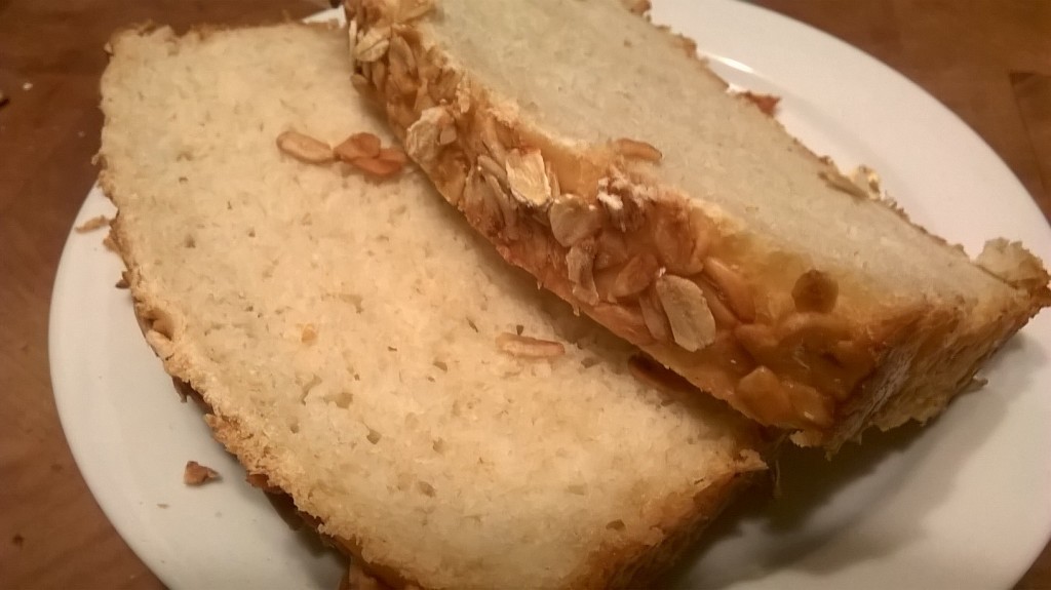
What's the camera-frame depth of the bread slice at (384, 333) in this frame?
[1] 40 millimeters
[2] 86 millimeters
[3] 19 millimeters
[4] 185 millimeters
4
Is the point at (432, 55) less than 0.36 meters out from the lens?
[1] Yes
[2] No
1
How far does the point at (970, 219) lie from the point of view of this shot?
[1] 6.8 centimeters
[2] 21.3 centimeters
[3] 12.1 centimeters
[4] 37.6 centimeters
2
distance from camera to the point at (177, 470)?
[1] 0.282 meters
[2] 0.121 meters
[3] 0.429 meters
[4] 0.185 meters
4
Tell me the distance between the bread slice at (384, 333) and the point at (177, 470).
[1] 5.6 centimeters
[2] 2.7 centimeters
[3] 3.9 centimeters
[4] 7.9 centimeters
3
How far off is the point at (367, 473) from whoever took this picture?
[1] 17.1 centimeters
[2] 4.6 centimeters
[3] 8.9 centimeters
1
